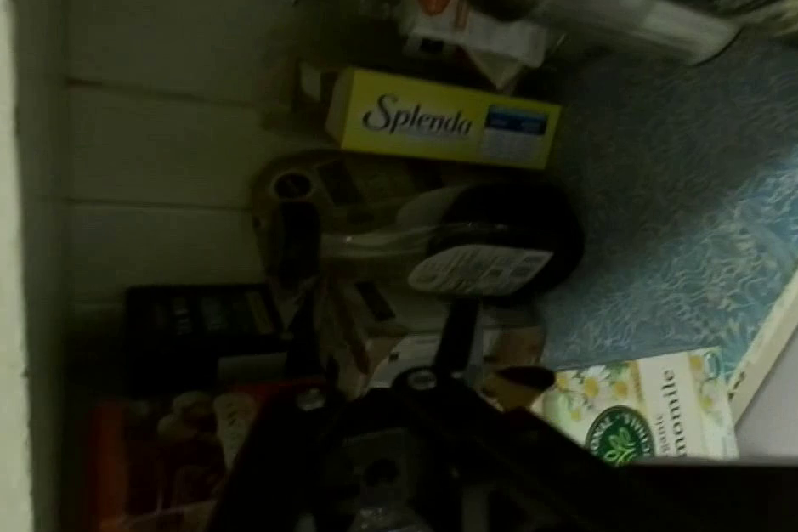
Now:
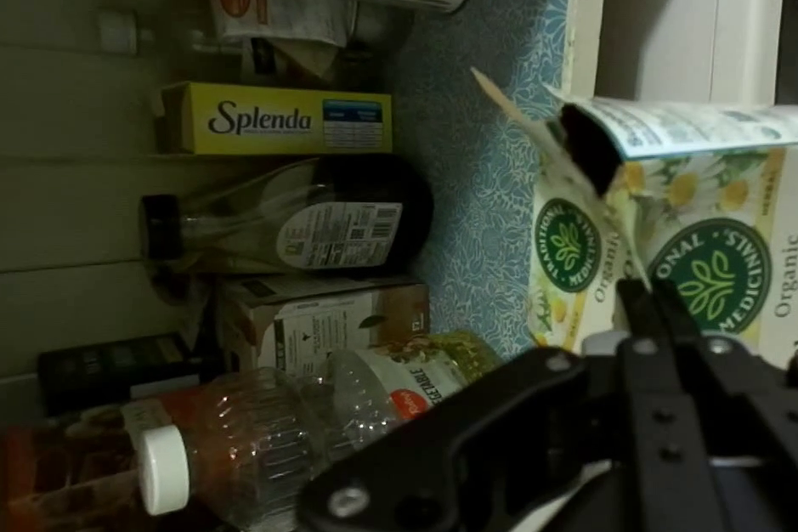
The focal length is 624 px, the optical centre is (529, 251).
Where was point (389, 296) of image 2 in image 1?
[508, 338]
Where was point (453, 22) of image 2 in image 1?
[679, 74]
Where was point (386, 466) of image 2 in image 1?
on the gripper
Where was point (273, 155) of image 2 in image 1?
[422, 158]
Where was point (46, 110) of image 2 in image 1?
[181, 41]
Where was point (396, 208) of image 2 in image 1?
[545, 256]
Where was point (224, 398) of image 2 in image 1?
hidden
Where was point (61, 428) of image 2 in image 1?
[153, 420]
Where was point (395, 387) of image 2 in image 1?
hidden
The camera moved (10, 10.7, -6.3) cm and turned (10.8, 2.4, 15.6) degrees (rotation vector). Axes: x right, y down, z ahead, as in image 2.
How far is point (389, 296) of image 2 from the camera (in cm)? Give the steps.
In image 1: (508, 338)
Lens distortion: small
Without the rotation = (508, 338) rotated by (-10.8, -2.4, -15.6) degrees = (522, 468)
Shift in y = 468 - 296 = 172 px
Pixels from centre = 468 - 251 = 217 px
Depth = (focal length * move down - pixels from centre * move ahead) / shift = (624 * 10.7 - 217 * (-6.3)) / 172 = (6676.8 - (-1367.1)) / 172 = 8043.9 / 172 = 46.8 cm
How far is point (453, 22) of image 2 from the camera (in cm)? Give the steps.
In image 1: (679, 74)
Lens distortion: small
Without the rotation = (679, 74) rotated by (-10.8, -2.4, -15.6) degrees = (612, 167)
Shift in x = 612 - 453 = 159 px
Pixels from centre = 612 - 529 = 83 px
Depth = (focal length * move right - pixels from centre * move ahead) / shift = (624 * 10 - 83 * (-6.3)) / 159 = (6240 - (-522.9)) / 159 = 6762.9 / 159 = 42.5 cm
